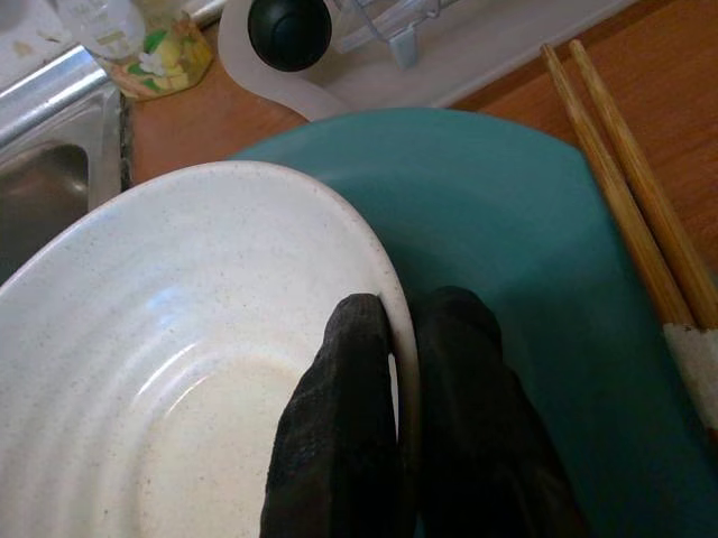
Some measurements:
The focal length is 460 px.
Q: The teal plate at (506, 246) from the bowl at (168, 370), distance?
A: 12.8 cm
Q: How far into the scene is the teal plate at (506, 246), counting from the camera?
A: 14.2 cm
Q: depth of the point at (468, 327)
A: 7.7 cm
Q: hey which is further back, the bowl at (168, 370) or the point at (557, 456)
A: the bowl at (168, 370)
Q: Please report the distance between the lens and the point at (662, 346).
A: 10.5 cm
Q: Tell me if the point at (79, 139) is nearer to the camera than 70 cm.
A: yep
Q: What depth does the camera see the point at (466, 324) at?
A: 7.8 cm
Q: Where along the depth axis is the point at (230, 397), counting from the camera?
A: 15.2 cm
